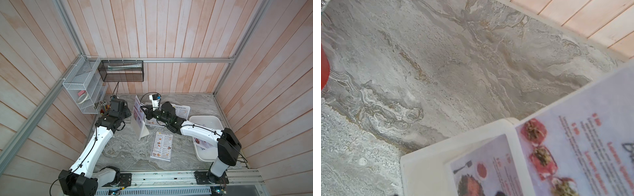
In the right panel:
- Is the spot at [538, 10] or the spot at [524, 112] the nearer one?
- Should be the spot at [524, 112].
- Can you tell me whether the spot at [389, 87] or the spot at [334, 192] is closer to the camera?
- I'd say the spot at [334, 192].
- Looking at this photo, what's the depth of the spot at [401, 111]?
- Estimated at 346 millimetres.
- Estimate the distance between the camera and the spot at [540, 5].
- Roughly 535 millimetres.
- Using depth, how far is the spot at [524, 112] from the spot at [389, 87]?
- Around 246 millimetres, point to point.
- At what distance from the camera does the spot at [464, 67] appear?
- Roughly 413 millimetres from the viewpoint.
